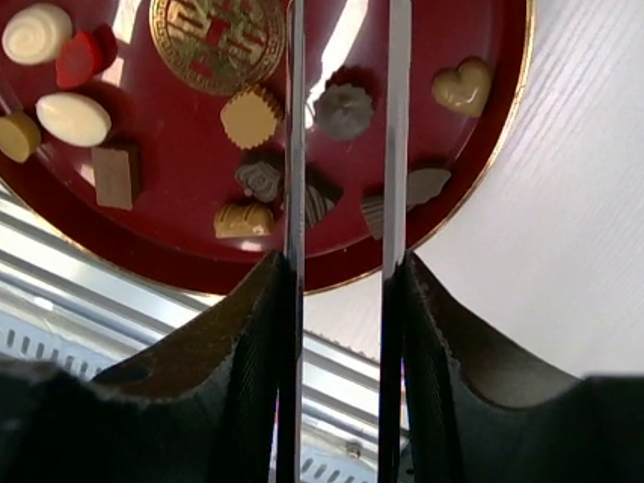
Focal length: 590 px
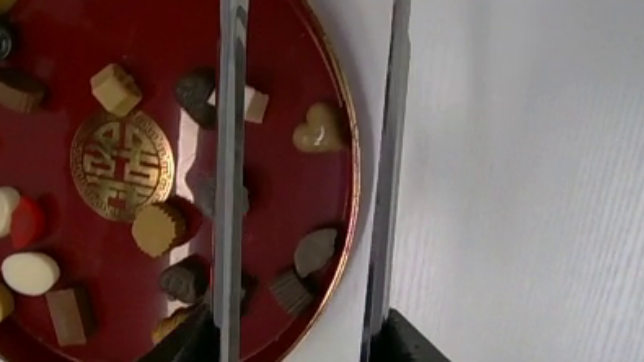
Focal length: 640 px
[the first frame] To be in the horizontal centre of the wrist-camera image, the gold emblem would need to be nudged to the right.
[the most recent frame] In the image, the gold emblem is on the left.
